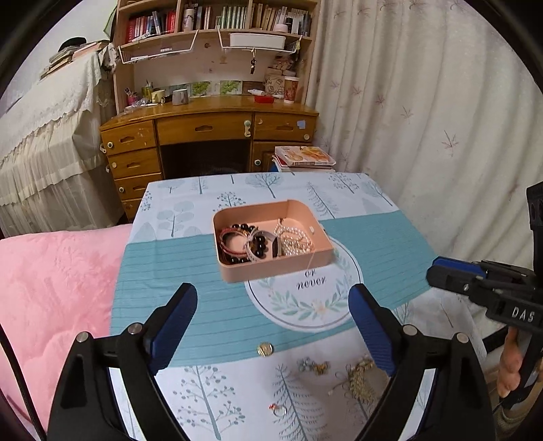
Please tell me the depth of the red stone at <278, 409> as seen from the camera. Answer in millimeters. 183 millimeters
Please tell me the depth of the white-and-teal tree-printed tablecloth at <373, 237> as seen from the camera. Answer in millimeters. 413 millimeters
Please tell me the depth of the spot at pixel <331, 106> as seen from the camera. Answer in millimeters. 906 millimeters
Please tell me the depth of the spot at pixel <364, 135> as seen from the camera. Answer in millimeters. 731 millimeters
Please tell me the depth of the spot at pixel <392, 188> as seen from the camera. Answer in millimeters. 642 millimeters
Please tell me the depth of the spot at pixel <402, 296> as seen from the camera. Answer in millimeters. 311 millimeters
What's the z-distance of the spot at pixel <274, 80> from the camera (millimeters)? 1116 millimeters
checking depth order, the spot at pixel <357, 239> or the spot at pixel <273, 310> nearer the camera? The spot at pixel <273, 310>
